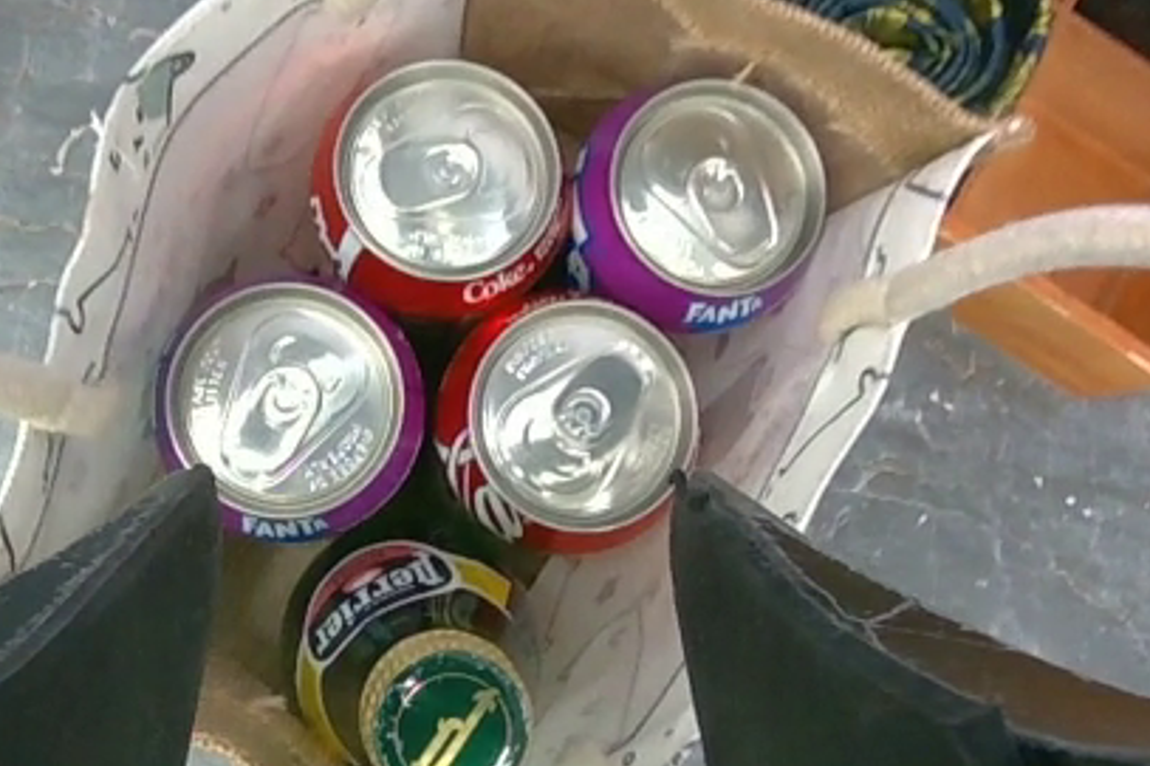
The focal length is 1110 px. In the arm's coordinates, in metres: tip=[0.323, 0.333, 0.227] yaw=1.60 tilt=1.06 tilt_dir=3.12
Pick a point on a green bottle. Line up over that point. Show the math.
Green bottle: pixel (408, 688)
Where the gripper would land: (404, 535)
Gap right in the picture: about -0.003 m
Gap up in the picture: about -0.027 m
Picture right, in the arm's axes = (cos(yaw), sin(yaw)) = (cos(1.60), sin(1.60)) = (-0.029, 1.000)
Picture up, in the arm's axes = (-sin(yaw), cos(yaw)) = (-1.000, -0.029)
Move = gap right * picture right + gap up * picture up = -0.003 * (-0.029, 1.000) + (-0.027) * (-1.000, -0.029) = (0.027, -0.002) m
Goal = tip + move = (0.323, 0.333) + (0.027, -0.002) = (0.350, 0.331) m
Length of the move = sqrt(0.027^2 + (-0.002)^2) = 0.027 m
Lined up already (within 0.02 m)? 0.027 >= 0.02, so no
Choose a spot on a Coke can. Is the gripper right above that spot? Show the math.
Coke can: pixel (563, 405)
Where the gripper would land: (404, 535)
Gap right in the picture: about 0.037 m
Gap up in the picture: about 0.030 m
Picture right, in the arm's axes = (cos(yaw), sin(yaw)) = (cos(1.60), sin(1.60)) = (-0.029, 1.000)
Picture up, in the arm's axes = (-sin(yaw), cos(yaw)) = (-1.000, -0.029)
Move = gap right * picture right + gap up * picture up = 0.037 * (-0.029, 1.000) + 0.030 * (-1.000, -0.029) = (-0.031, 0.036) m
Goal = tip + move = (0.323, 0.333) + (-0.031, 0.036) = (0.292, 0.369) m
Length of the move = sqrt((-0.031)^2 + 0.036^2) = 0.048 m
Lined up (within 0.02 m)? 0.048 >= 0.02, so no
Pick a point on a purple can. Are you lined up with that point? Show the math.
Purple can: pixel (702, 173)
Where the gripper would land: (404, 535)
Gap right in the picture: about 0.073 m
Gap up in the picture: about 0.087 m
Picture right, in the arm's axes = (cos(yaw), sin(yaw)) = (cos(1.60), sin(1.60)) = (-0.029, 1.000)
Picture up, in the arm's axes = (-sin(yaw), cos(yaw)) = (-1.000, -0.029)
Move = gap right * picture right + gap up * picture up = 0.073 * (-0.029, 1.000) + 0.087 * (-1.000, -0.029) = (-0.089, 0.070) m
Goal = tip + move = (0.323, 0.333) + (-0.089, 0.070) = (0.234, 0.403) m
Length of the move = sqrt((-0.089)^2 + 0.070^2) = 0.113 m
Lined up (within 0.02 m)? 0.113 >= 0.02, so no
